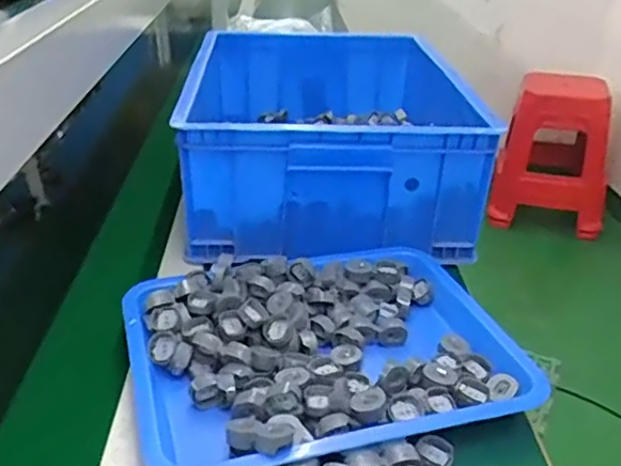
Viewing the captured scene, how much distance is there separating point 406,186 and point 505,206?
64.52 inches

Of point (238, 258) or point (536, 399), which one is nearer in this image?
point (536, 399)

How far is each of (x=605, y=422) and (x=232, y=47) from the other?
1172 mm

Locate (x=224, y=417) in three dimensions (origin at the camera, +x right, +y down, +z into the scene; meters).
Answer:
(-0.069, 0.149, 0.516)

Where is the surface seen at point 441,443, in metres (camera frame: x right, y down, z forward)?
(0.102, 0.163, 0.499)

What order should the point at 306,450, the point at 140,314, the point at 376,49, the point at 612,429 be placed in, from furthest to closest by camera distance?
1. the point at 612,429
2. the point at 376,49
3. the point at 140,314
4. the point at 306,450

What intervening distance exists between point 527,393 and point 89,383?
418 mm

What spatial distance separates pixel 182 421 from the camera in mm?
507

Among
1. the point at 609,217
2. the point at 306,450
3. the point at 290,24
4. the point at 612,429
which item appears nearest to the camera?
the point at 306,450

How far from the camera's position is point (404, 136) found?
2.160ft

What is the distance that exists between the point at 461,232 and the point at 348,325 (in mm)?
204

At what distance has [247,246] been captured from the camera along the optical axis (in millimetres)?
721

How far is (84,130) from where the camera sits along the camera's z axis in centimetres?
152.5

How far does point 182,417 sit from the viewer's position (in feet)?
1.682

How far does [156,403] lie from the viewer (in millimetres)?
509

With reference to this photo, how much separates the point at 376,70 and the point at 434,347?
576mm

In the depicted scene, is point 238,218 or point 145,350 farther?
point 238,218

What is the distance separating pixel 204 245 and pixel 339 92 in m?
0.466

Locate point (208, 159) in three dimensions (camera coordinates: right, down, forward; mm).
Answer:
(-107, -77, 673)

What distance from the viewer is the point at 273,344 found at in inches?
22.52

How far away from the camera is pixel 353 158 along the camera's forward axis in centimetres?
67.3

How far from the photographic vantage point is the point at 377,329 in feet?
1.998
